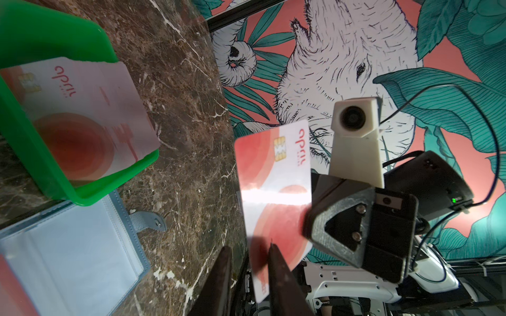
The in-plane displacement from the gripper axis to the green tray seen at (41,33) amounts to 16 cm left and 10 cm up.
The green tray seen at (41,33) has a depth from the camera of 14 cm.
